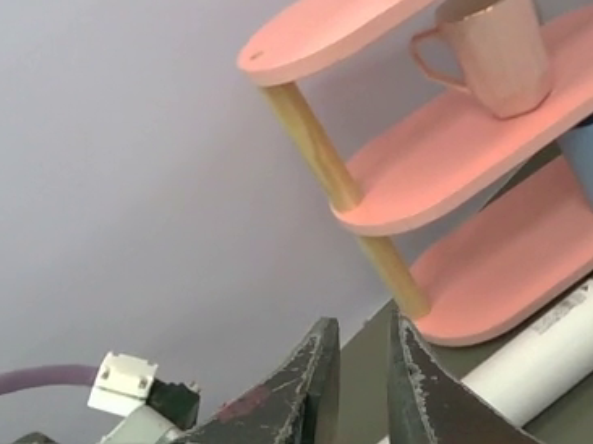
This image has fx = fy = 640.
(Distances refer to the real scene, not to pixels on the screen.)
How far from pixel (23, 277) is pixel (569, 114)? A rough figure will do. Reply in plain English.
The Euclidean distance from pixel (569, 114) to pixel (23, 277) measures 53 cm.
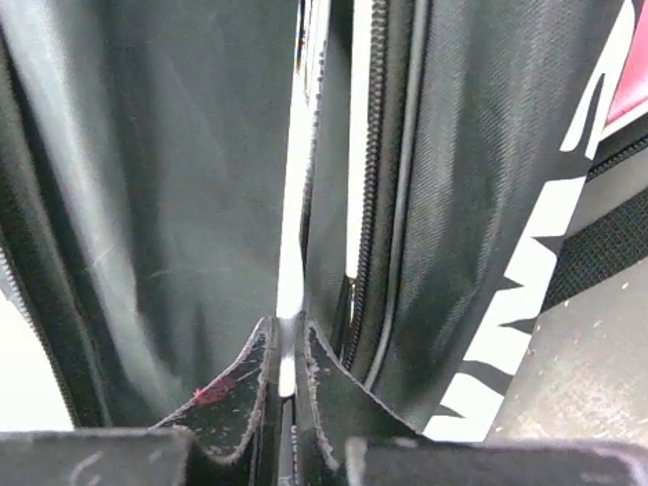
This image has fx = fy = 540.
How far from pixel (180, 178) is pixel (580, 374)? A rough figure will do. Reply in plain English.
The Euclidean distance from pixel (580, 374) to pixel (180, 178) measures 16 cm.
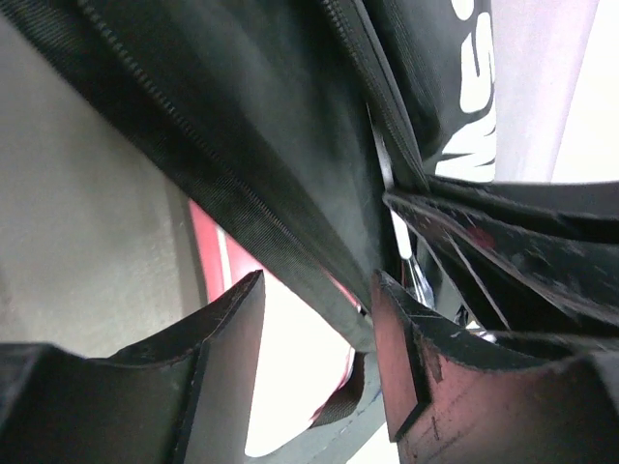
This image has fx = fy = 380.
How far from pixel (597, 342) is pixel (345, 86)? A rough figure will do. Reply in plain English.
The Euclidean distance from pixel (345, 86) to pixel (597, 342) measures 13 cm.
